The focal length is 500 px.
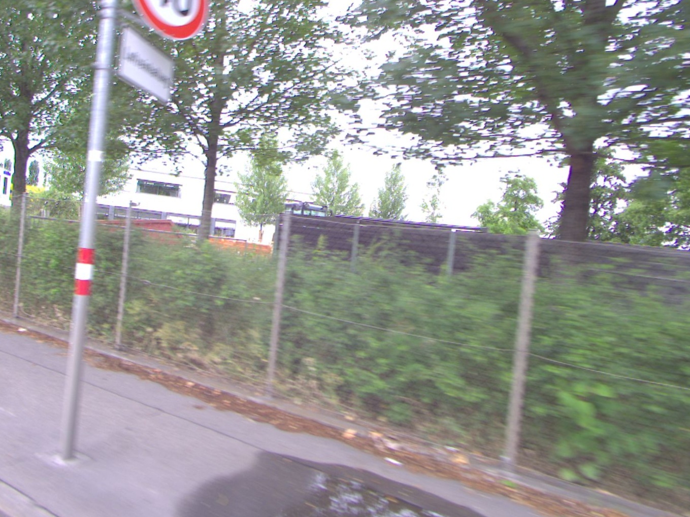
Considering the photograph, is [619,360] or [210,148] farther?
[210,148]

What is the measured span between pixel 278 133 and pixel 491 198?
59.2 m

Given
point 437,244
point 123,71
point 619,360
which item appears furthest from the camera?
point 437,244

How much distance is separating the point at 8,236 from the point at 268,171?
4175 millimetres

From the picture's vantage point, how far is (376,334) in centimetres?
417

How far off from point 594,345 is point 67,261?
543cm

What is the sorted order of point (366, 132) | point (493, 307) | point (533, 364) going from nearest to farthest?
point (493, 307), point (533, 364), point (366, 132)

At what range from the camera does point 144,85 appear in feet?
10.5

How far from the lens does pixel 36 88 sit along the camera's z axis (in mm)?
8025

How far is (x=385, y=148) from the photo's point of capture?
5.96 metres

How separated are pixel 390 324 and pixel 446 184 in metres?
2.19

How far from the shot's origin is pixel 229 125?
7690 millimetres

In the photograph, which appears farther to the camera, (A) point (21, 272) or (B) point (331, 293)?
(A) point (21, 272)

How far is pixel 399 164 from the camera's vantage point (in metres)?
5.92

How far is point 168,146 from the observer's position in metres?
8.05

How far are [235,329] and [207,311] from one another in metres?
0.92

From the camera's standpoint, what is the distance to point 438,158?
19.1 ft

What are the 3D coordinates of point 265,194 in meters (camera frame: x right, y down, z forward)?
(-6.10, -4.76, 38.02)

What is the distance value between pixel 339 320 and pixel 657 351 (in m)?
2.16

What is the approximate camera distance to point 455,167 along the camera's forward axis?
578 cm

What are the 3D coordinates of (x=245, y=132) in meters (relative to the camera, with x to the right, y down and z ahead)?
(-1.93, -2.36, 9.58)

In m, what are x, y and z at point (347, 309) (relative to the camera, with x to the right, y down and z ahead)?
(0.02, 0.41, 4.19)

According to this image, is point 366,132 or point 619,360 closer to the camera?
point 619,360
